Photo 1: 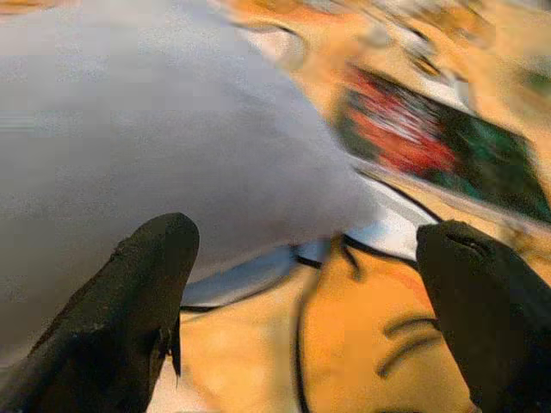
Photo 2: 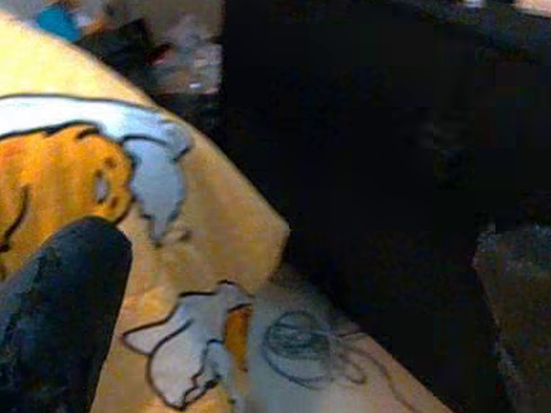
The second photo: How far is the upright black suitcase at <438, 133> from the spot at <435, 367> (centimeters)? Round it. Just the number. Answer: 40
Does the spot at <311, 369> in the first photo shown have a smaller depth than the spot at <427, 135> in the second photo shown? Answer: Yes.
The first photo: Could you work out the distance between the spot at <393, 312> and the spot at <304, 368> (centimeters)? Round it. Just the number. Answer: 6
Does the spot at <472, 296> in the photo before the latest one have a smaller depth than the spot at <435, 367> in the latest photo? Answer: Yes.
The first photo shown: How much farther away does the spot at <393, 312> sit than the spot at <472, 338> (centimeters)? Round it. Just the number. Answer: 14
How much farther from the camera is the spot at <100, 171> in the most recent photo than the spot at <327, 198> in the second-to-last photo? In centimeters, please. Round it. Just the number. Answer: 27
